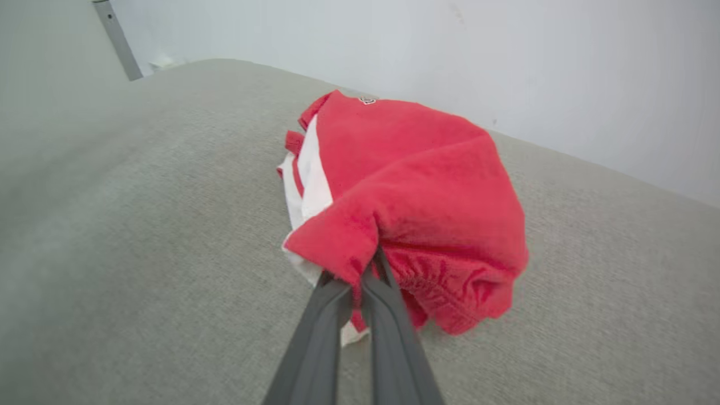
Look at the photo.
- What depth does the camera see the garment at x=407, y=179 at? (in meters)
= 0.110
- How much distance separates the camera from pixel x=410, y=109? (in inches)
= 6.6
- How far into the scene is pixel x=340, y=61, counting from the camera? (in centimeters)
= 66.6
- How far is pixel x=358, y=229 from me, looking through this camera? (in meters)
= 0.092
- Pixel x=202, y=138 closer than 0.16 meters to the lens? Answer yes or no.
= no
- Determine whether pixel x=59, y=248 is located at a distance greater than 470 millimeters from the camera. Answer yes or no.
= no
